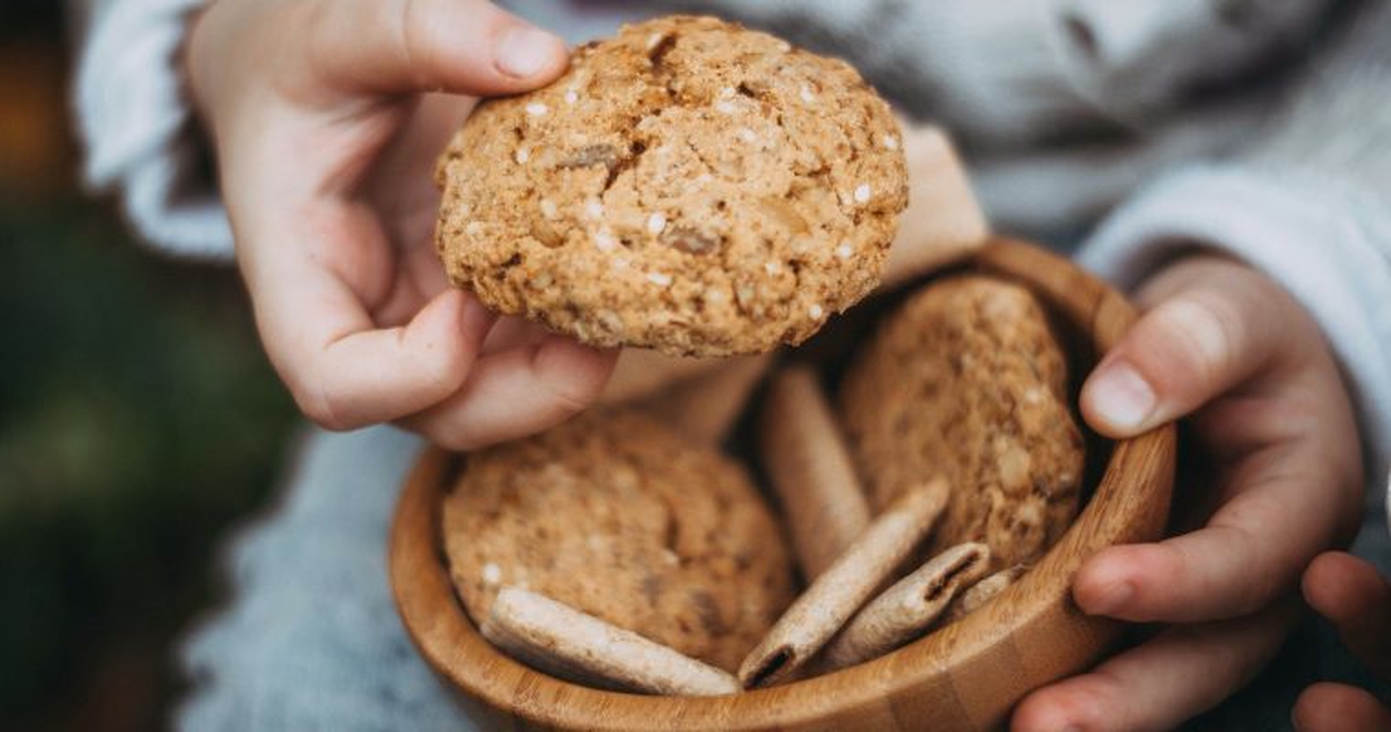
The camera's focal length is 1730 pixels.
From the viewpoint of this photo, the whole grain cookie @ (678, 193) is 26.6 centimeters away.
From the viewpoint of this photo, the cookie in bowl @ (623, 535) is 31.4 centimeters away.
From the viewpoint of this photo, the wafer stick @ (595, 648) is 28.0 centimeters away.
